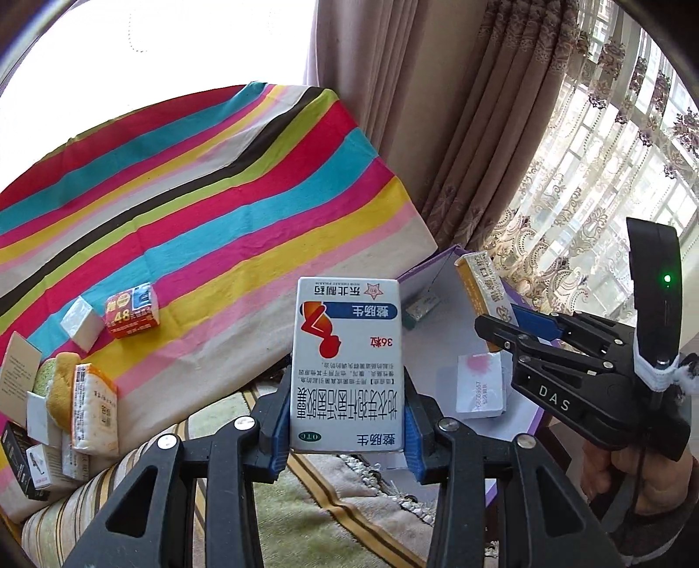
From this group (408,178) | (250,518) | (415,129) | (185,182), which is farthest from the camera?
(408,178)

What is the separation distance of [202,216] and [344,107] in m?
0.293

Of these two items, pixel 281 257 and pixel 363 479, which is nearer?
pixel 363 479

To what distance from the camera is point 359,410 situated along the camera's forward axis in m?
0.087

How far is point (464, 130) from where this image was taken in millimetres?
728

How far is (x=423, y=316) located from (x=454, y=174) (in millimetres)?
719

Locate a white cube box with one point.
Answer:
(83,323)

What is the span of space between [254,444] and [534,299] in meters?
1.194

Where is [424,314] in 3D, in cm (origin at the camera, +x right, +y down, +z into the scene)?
(12.0, 1.9, 39.2)

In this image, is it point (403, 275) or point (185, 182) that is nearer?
point (403, 275)

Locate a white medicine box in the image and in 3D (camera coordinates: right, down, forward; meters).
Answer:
(347, 367), at (0.001, 0.023, 0.092)

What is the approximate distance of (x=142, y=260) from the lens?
0.272m

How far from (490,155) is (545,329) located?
2.645ft

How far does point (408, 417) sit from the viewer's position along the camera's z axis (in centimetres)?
8.4

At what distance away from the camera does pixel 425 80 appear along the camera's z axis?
54.5 centimetres

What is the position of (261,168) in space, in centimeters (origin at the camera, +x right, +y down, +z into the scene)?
(-14.9, -23.6, 42.0)

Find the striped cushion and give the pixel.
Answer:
[305, 515]

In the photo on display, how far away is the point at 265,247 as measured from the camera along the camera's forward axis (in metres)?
0.315

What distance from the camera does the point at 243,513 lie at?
43mm

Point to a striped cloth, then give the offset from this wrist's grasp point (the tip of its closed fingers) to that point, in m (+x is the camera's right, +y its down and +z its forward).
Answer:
(196, 209), offset (-0.222, -0.173, 0.213)

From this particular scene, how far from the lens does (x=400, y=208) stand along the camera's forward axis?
38.2 cm

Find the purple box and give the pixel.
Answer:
[426,269]
